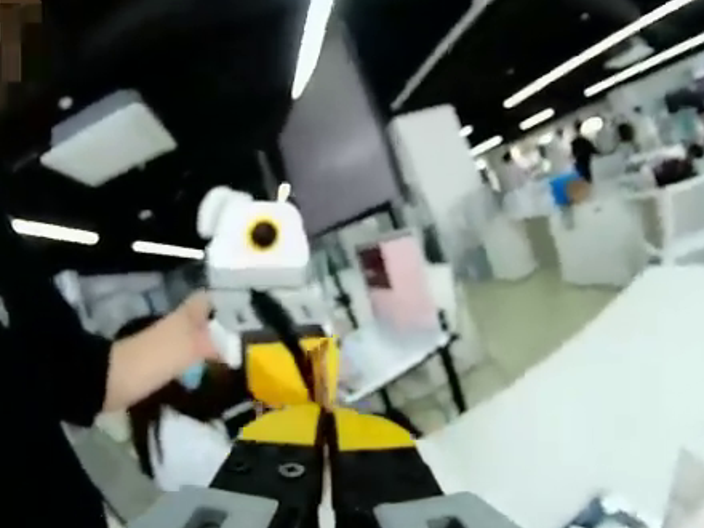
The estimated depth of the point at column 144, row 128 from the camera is 2.16 m.
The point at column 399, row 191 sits 0.54 m from the camera.
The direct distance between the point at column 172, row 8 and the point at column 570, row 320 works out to 3.51 m.
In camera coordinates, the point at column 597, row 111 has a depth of 3.86 m.
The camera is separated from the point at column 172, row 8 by 1.47 m.
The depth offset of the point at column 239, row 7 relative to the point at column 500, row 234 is -1.80 m.
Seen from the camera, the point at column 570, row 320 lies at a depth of 2.16 m.
